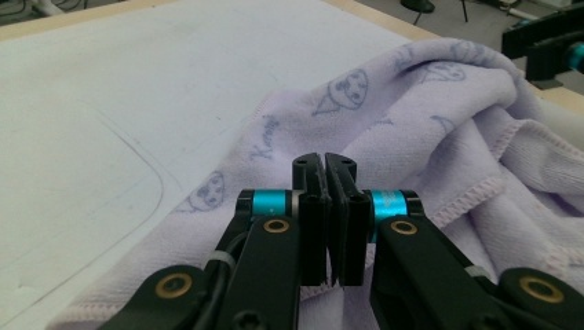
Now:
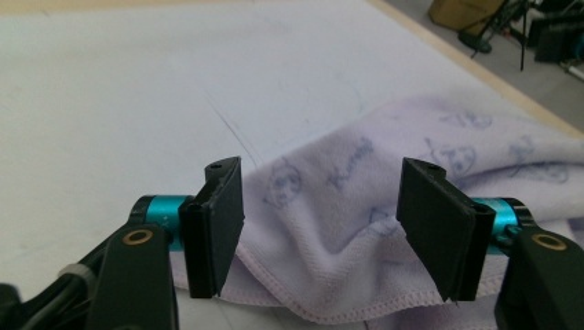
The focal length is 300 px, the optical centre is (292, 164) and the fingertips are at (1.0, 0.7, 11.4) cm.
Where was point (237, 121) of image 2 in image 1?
[137, 136]
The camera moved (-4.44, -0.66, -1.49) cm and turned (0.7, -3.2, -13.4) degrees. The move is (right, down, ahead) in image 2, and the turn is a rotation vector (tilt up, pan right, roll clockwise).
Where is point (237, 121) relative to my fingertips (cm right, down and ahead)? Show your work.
In image 1: (137, 136)
Lens distortion: small
Corrected for the turn = (137, 136) rotated by (-0.7, 3.2, 13.4) degrees = (168, 108)
Parallax in x = 168 - 237 = -69 px
Pixels from centre = 168 - 292 = -124 px
Depth = (focal length × move right - pixels from centre × move ahead) / parallax = (300 × (-4.44) - (-124) × (-1.49)) / (-69) = (-1332 - 184.76) / (-69) = -1516.76 / (-69) = 22.0 cm
Right of the camera = (x - centre x) × depth / focal length = (237 - 292) × 22.0 / 300 = -4.0 cm
Down from the camera = (y - centre y) × depth / focal length = (121 - 164) × 22.0 / 300 = -3.2 cm
Offset = (right, down, depth) - fingertips = (-4.0, -3.2, 22.0) - (1.0, 0.7, 11.4) = (-5.0, -3.9, 10.6) cm
Would closing now pinch that exact spot? no
